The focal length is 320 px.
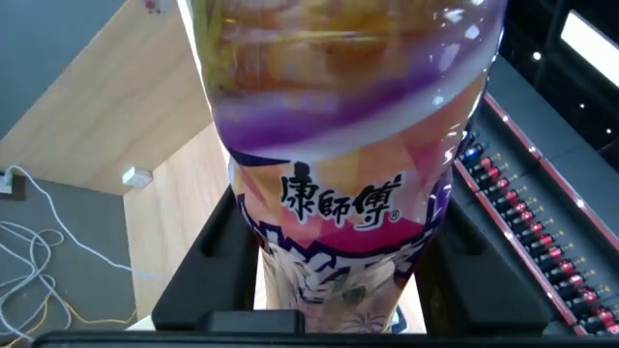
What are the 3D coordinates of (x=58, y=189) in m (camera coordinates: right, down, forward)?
(-0.984, 0.052, 1.232)

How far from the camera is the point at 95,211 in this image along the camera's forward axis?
1.298 m

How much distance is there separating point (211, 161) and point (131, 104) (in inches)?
13.07

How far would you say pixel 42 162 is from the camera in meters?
1.130

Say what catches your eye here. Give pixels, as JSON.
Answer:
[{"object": "bottle", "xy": [358, 135]}]

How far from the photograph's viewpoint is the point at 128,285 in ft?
3.992

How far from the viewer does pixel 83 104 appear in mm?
1020

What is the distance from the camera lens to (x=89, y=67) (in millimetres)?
937

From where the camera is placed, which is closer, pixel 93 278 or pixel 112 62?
pixel 112 62

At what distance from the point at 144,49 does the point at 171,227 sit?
641 mm

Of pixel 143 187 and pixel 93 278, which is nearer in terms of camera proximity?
pixel 93 278

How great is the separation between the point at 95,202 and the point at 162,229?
340 mm

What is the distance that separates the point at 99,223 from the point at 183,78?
0.701 m

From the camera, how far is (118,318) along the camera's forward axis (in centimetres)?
112.6

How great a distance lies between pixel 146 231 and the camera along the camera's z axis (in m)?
1.290

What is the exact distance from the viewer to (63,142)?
1099 millimetres

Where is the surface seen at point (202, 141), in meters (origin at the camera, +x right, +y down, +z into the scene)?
(-0.432, -0.140, 1.275)

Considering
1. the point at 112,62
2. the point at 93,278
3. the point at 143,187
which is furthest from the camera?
the point at 143,187
